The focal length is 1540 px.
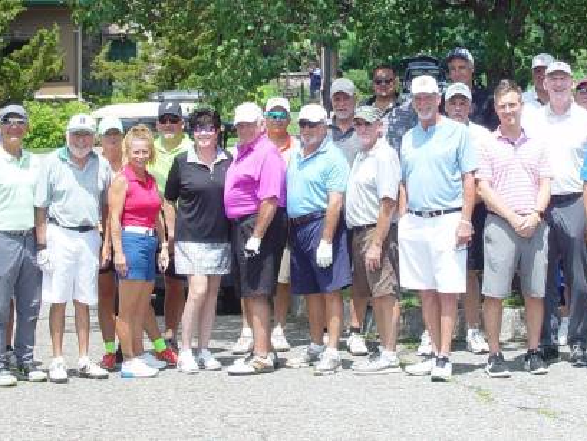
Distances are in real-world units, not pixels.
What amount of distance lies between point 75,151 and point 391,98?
251cm

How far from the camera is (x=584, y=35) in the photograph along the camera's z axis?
1270 centimetres

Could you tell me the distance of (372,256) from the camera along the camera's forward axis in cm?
991

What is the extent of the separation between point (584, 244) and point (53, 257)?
343 centimetres

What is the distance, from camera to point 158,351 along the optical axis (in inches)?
416

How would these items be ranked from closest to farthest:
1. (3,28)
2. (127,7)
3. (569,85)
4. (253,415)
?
(253,415) < (569,85) < (127,7) < (3,28)

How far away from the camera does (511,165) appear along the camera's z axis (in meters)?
9.76

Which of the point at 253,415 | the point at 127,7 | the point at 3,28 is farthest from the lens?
the point at 3,28

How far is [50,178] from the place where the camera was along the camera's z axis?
9.79m

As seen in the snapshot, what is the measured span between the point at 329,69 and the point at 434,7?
4.96 ft

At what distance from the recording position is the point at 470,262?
417 inches

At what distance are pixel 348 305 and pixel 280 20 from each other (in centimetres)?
224

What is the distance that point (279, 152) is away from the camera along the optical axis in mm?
10513

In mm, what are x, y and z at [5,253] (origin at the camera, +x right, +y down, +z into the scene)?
(-1795, 206, 9721)

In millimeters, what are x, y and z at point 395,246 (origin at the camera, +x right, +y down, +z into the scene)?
(671, 170, 10150)

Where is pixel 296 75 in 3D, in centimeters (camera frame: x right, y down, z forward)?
(3, -126, 1344)

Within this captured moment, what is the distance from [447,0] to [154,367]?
15.5 feet

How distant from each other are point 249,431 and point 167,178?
273cm

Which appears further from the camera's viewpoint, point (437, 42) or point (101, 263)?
point (437, 42)

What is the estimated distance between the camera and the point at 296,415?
8.58 meters

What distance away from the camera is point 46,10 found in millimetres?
42523

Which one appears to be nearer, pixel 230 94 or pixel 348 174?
pixel 348 174

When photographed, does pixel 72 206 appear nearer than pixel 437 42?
Yes
